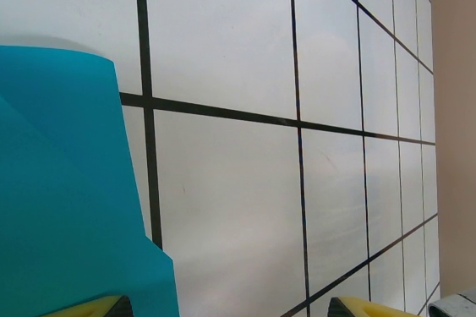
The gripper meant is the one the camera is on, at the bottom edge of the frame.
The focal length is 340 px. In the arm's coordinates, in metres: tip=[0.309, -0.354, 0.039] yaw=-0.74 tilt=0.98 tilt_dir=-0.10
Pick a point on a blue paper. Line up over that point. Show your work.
Blue paper: pixel (41, 221)
Where the gripper would land: (172, 296)
Gap right in the image ≈ -0.041 m
Gap up in the image ≈ 0.026 m
Image right, in the arm's axes = (cos(yaw), sin(yaw)) = (cos(-0.74), sin(-0.74)) = (0.738, -0.674)
Image up, in the arm's axes = (-sin(yaw), cos(yaw)) = (0.674, 0.738)
Move = gap right × image right + gap up × image up = -0.041 × (0.738, -0.674) + 0.026 × (0.674, 0.738) = (-0.013, 0.047) m
Goal = tip + move = (0.309, -0.354) + (-0.013, 0.047) = (0.296, -0.307) m
Distance to move = √((-0.013)² + 0.047²) = 0.049 m
Lined up to begin with (within 0.02 m)? 0.049 ≥ 0.02, so no
